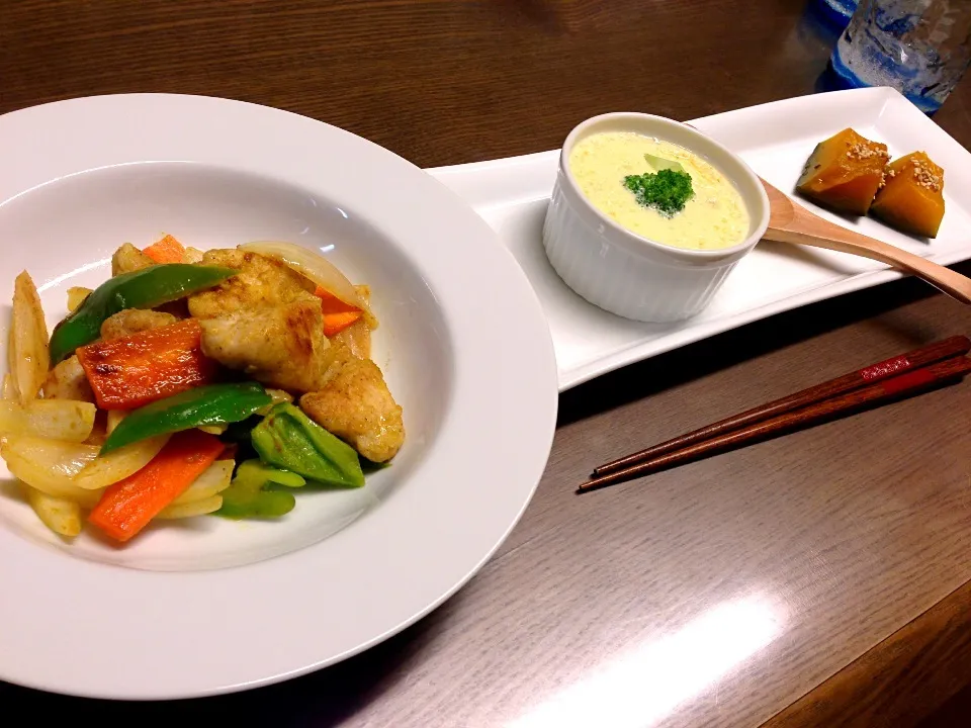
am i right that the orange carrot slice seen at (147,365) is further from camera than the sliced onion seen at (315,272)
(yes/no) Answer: no
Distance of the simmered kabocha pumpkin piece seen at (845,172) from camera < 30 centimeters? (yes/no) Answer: no
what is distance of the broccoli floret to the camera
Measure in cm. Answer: 40.0
